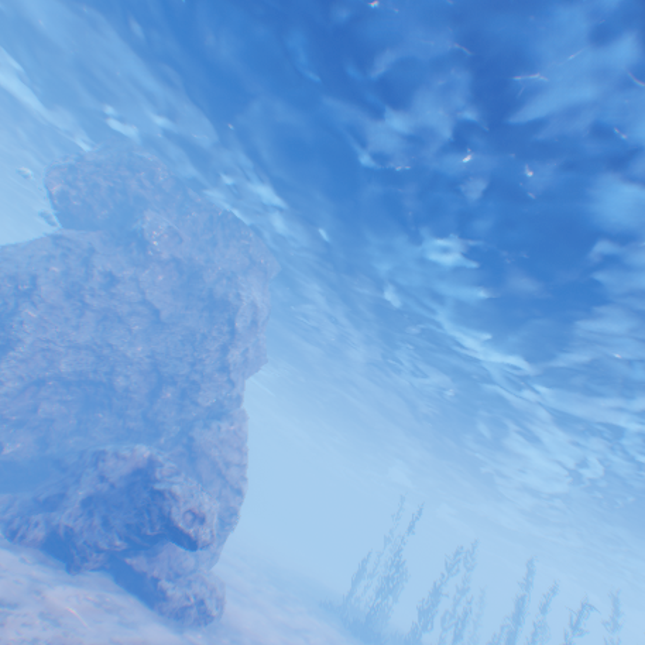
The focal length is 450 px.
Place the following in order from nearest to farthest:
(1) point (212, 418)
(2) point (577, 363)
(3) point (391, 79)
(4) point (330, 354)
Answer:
1. (3) point (391, 79)
2. (2) point (577, 363)
3. (1) point (212, 418)
4. (4) point (330, 354)

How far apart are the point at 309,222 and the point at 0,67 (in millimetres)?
14774

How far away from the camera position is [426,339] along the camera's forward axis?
20.1m

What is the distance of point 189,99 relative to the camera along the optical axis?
1550 centimetres

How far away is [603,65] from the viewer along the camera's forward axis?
7.85 meters

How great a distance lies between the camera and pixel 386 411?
3277cm

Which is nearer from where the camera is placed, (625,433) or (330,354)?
(625,433)

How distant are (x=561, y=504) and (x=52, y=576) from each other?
99.1ft

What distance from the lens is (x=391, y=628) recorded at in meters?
33.0

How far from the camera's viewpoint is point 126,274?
685 inches

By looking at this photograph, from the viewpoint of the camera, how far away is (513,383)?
19097mm

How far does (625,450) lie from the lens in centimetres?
1853

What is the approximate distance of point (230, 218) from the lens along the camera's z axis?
2032 cm

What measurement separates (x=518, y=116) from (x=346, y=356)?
19.4 metres

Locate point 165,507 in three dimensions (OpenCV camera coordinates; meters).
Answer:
(-3.77, 4.56, 11.43)

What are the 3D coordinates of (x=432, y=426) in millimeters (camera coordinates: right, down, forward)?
(7654, 7191, 30057)

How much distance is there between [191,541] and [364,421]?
92.3 feet

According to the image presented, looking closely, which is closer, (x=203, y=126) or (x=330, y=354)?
(x=203, y=126)

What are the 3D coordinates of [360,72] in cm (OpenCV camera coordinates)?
(97, -593, 1096)

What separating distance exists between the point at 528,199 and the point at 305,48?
660 cm

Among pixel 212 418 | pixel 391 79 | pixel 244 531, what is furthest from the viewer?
pixel 244 531

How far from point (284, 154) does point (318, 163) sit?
1317 mm

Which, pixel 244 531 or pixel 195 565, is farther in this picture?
pixel 244 531
